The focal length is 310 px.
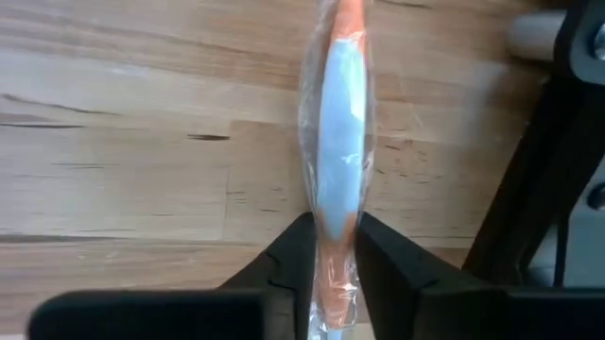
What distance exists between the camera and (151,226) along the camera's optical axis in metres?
0.101

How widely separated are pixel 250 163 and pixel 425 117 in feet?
0.189

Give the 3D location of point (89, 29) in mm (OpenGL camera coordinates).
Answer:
(-54, 34, -74)

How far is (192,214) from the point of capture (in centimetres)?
10.1

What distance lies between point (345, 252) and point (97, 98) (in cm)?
8.3

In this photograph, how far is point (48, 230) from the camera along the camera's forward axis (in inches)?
3.81

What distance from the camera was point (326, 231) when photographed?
9.4cm

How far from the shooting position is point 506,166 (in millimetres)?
112

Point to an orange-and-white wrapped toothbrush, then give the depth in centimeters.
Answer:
(337, 123), 8.5 centimeters

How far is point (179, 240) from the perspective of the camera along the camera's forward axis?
0.105 meters

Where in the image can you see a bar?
[539,189]

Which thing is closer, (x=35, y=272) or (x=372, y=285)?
(x=372, y=285)

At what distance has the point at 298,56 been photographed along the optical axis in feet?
0.274

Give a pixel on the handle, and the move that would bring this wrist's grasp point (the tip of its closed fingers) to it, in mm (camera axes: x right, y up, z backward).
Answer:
[333,235], offset (-3, -2, 15)

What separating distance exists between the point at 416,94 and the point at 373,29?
0.078ft

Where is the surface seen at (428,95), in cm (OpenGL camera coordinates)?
(3.7, 2.3, -9.4)

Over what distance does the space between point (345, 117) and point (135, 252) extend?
8.4cm

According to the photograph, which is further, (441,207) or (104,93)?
(441,207)

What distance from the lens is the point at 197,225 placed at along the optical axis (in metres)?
0.103
